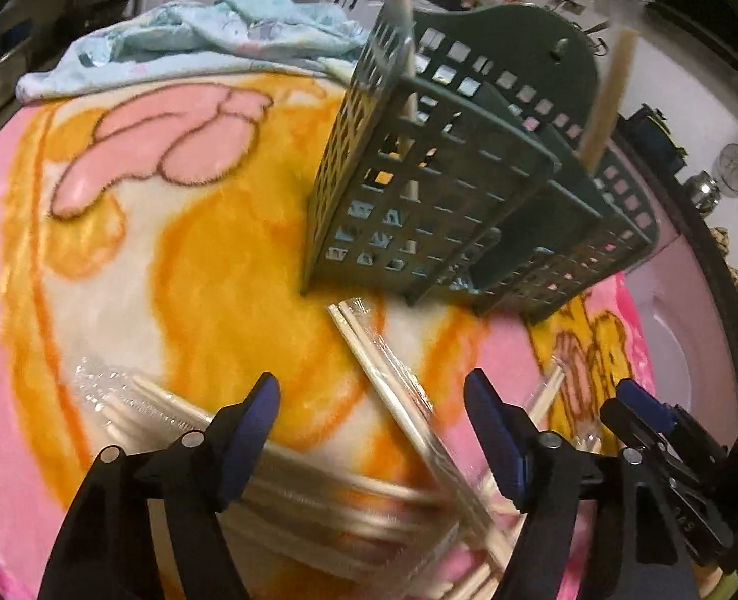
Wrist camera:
(1) Estimate depth: the basket at column 443, row 196. (in cm) A rough figure will do. Leave out the unit.
Solution: 10
(2) Say the depth of the spot at column 416, row 364. (in cm) A rough figure will do. Leave out the unit.
Solution: 15
(3) The basket at column 443, row 196 is how far from the spot at column 149, row 326, in cm? A rough figure will do. Leave out the unit.
Solution: 13
